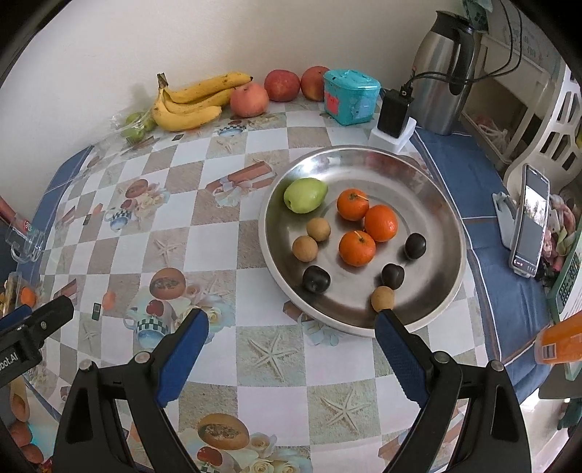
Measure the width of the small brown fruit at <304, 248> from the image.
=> 1.1 inches.
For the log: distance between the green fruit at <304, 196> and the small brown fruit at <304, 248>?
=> 2.3 inches.
